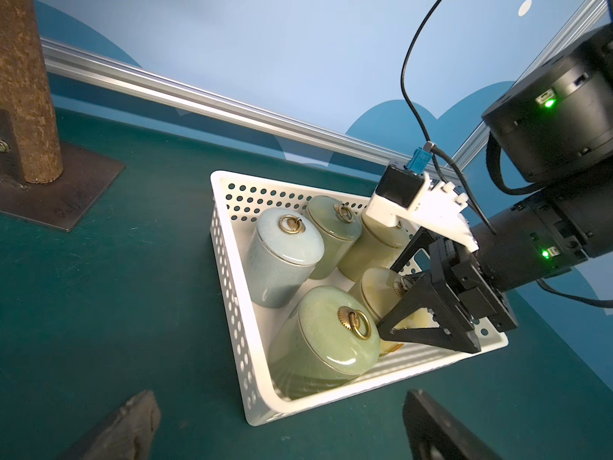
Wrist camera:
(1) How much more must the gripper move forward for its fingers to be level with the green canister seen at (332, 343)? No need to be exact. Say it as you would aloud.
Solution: three inches
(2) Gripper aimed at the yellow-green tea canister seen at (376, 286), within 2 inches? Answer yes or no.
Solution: no
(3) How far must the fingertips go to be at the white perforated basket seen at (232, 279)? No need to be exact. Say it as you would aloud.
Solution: five inches
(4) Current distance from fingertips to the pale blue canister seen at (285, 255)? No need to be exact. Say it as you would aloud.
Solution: six inches
